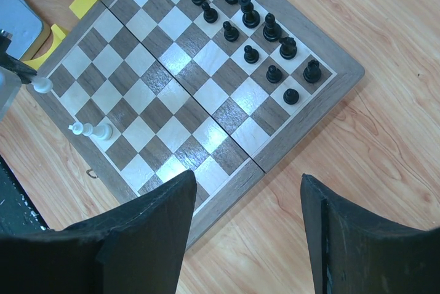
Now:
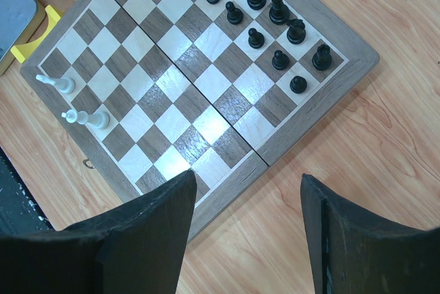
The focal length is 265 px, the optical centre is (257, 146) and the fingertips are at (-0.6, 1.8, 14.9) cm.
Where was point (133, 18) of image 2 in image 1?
[135, 36]
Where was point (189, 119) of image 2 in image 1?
[189, 129]
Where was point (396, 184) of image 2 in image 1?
[383, 187]
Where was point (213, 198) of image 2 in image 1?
[213, 204]
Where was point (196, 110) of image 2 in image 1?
[196, 121]
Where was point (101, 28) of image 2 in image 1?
[104, 45]
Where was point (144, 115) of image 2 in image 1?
[146, 126]
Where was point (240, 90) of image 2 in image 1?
[237, 102]
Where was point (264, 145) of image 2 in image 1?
[260, 153]
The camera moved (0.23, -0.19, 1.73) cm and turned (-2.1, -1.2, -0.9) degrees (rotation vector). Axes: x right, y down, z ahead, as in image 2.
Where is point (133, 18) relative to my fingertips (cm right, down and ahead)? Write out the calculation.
In image 1: (135, 36)
Lens distortion: small
Without the rotation = (135, 36) rotated by (2.1, 1.2, 0.9) degrees = (142, 24)
Disparity in x = 142 - 133 = 9 px, too small to triangulate
Estimated depth ≈ 28.5 cm
Right of the camera ≈ -13.5 cm
Down from the camera ≈ -13.9 cm
Offset = (right, down, depth) - fingertips = (-13.5, -13.9, 28.5) - (-0.6, 1.8, 14.9) = (-12.9, -15.7, 13.6) cm
If I closed now, would that point be between the fingertips? no
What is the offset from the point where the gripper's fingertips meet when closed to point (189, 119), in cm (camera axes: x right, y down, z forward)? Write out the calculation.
In image 1: (189, 129)
Lens distortion: small
Without the rotation = (189, 129) rotated by (2.1, 1.2, 0.9) degrees = (195, 118)
Disparity in x = 195 - 189 = 6 px, too small to triangulate
Estimated depth ≈ 26.9 cm
Right of the camera = (x - centre x) · depth / focal length = (189 - 257) · 26.9 / 265 = -6.9 cm
Down from the camera = (y - centre y) · depth / focal length = (119 - 146) · 26.9 / 265 = -2.7 cm
Offset = (right, down, depth) - fingertips = (-6.9, -2.7, 26.9) - (-0.6, 1.8, 14.9) = (-6.3, -4.5, 12.0) cm
If I closed now, would that point be between the fingertips? no
